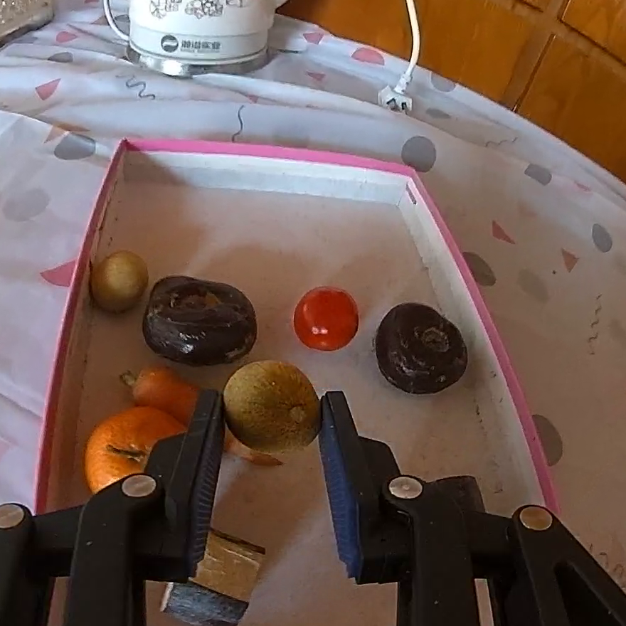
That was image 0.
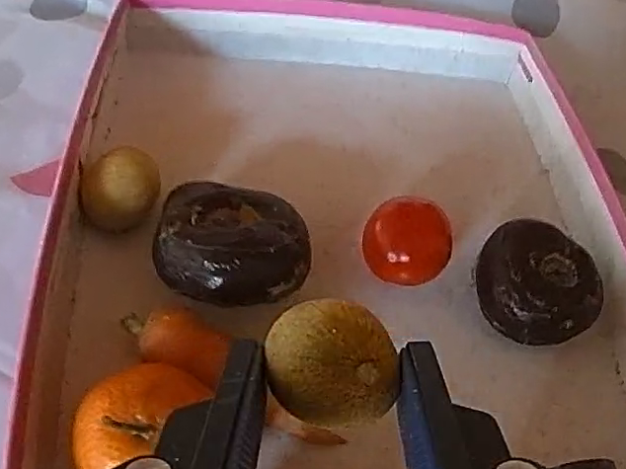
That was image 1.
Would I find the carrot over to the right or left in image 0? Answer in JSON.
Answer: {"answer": "left"}
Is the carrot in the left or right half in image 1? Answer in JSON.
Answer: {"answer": "left"}
